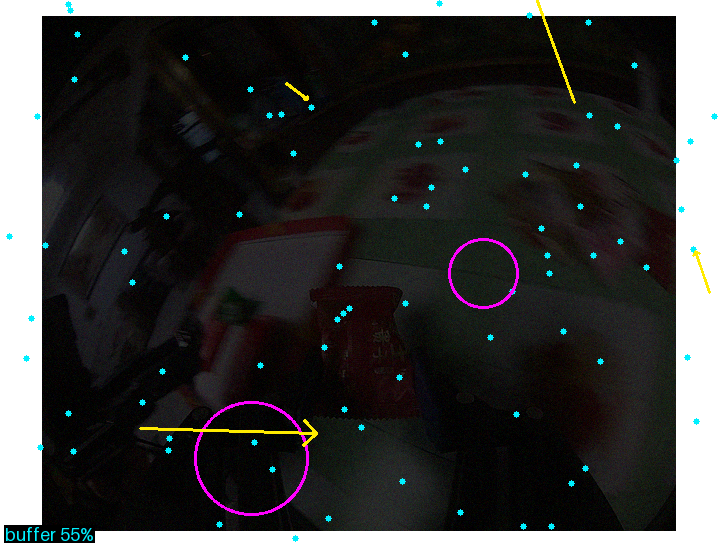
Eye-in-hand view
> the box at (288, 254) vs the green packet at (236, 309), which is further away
The box
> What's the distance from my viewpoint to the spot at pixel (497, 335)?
5.9 in
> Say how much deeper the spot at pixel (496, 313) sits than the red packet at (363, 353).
1.8 in
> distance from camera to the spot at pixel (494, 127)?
11.0 in
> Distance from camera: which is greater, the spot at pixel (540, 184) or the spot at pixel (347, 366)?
The spot at pixel (540, 184)
